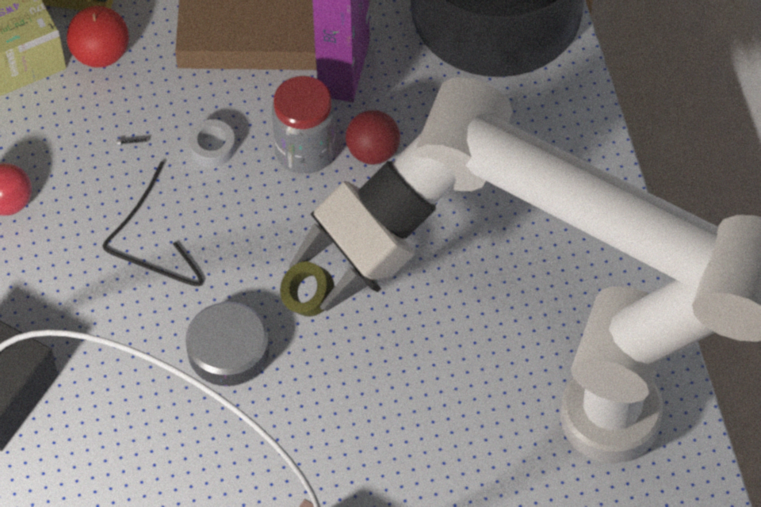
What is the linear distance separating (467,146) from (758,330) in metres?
0.383

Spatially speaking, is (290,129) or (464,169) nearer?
(464,169)

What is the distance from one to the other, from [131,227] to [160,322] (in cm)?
12.1

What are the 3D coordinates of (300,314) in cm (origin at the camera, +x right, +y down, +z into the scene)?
(-8.2, 6.2, 254.6)

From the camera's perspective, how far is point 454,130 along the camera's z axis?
246.8 cm

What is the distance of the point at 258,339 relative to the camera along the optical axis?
2574 mm

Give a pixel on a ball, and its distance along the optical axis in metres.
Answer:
(372, 137), 2.674 metres

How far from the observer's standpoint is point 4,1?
274.3 cm

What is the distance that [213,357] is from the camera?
2.564 meters

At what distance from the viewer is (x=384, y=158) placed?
269.2 centimetres

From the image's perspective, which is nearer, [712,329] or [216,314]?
[712,329]

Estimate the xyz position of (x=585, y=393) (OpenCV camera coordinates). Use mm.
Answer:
(205, 140, 2505)

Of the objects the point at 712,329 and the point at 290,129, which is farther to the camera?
the point at 290,129

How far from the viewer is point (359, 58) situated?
9.005ft

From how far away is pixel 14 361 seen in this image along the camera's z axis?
253.2 centimetres

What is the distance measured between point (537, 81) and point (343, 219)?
36.3 centimetres

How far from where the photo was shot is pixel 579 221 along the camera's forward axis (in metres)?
2.361

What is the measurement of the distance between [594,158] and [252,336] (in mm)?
436
